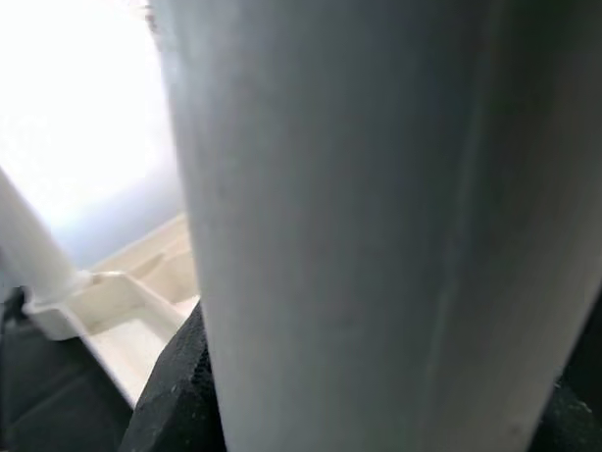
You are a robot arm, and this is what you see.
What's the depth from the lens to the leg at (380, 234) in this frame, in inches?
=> 1.7 in.
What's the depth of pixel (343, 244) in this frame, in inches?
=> I'd say 1.8 in.
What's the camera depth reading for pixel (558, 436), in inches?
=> Maybe 2.4 in.
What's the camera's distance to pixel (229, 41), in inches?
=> It's 1.6 in away.
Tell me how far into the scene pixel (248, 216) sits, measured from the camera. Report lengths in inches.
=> About 1.9 in.
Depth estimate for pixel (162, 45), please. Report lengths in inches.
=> Estimated at 1.9 in.
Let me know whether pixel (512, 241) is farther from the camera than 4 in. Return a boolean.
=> false
